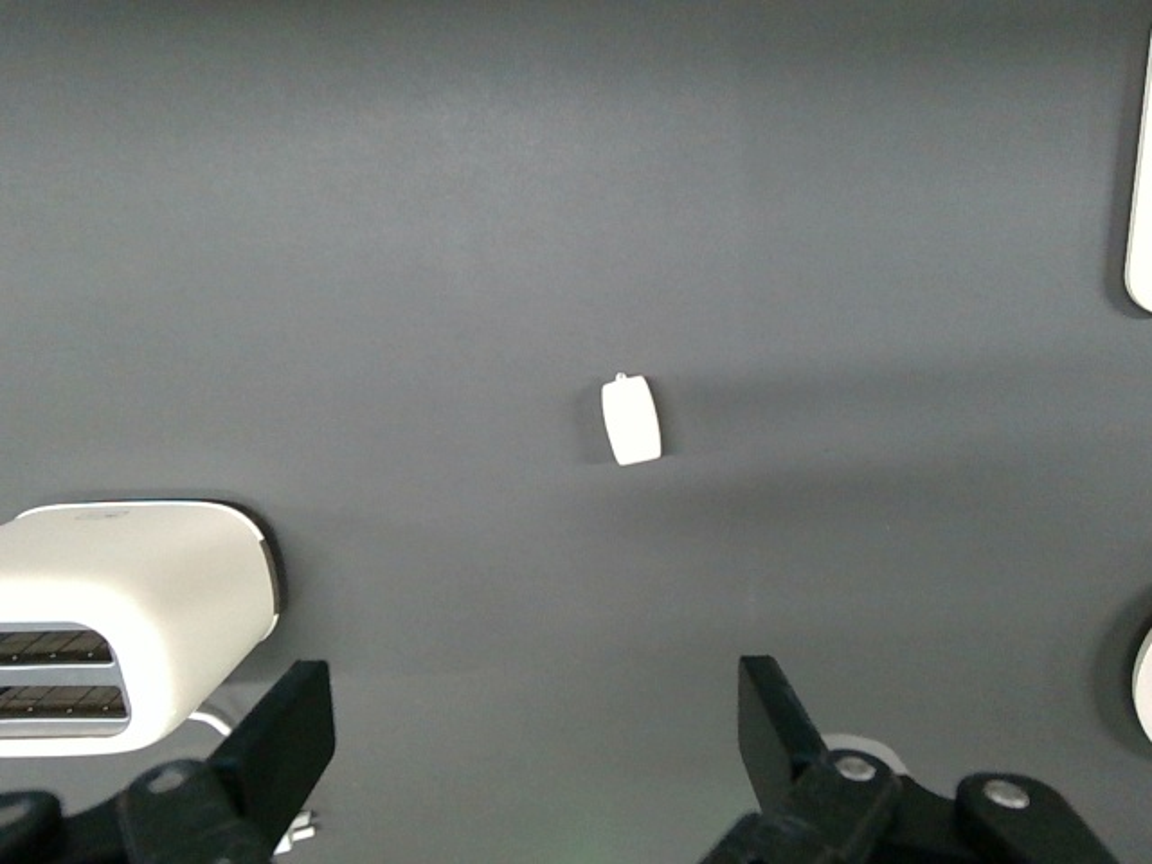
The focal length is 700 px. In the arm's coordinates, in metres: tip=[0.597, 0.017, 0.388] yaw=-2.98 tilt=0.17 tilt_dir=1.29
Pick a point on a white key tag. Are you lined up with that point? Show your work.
White key tag: at (632, 420)
Spot straight below the gripper: (602, 405)
Offset right in the image: about 0.022 m
Offset up in the image: about -0.010 m
Image right, in the arm's axes = (cos(yaw), sin(yaw)) = (cos(-2.98), sin(-2.98)) = (-0.987, -0.161)
Image up, in the arm's axes = (-sin(yaw), cos(yaw)) = (0.161, -0.987)
Move = offset right * image right + offset up * image up = 0.022 * (-0.987, -0.161) + (-0.010) * (0.161, -0.987) = (-0.023, 0.006) m
Target = tip + move = (0.597, 0.017) + (-0.023, 0.006) = (0.574, 0.023) m
Length of the move = sqrt((-0.023)^2 + 0.006^2) = 0.024 m
Lined up (within 0.02 m)? 0.024 >= 0.02, so no
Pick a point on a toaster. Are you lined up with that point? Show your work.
Toaster: at (126, 612)
Spot straight below the gripper: (602, 405)
Offset right in the image: about -0.297 m
Offset up in the image: about -0.104 m
Image right, in the arm's axes = (cos(yaw), sin(yaw)) = (cos(-2.98), sin(-2.98)) = (-0.987, -0.161)
Image up, in the arm's axes = (-sin(yaw), cos(yaw)) = (0.161, -0.987)
Move = offset right * image right + offset up * image up = -0.297 * (-0.987, -0.161) + (-0.104) * (0.161, -0.987) = (0.276, 0.150) m
Target = tip + move = (0.597, 0.017) + (0.276, 0.150) = (0.873, 0.167) m
Length of the move = sqrt(0.276^2 + 0.150^2) = 0.314 m
Lined up (within 0.02 m)? 0.314 >= 0.02, so no
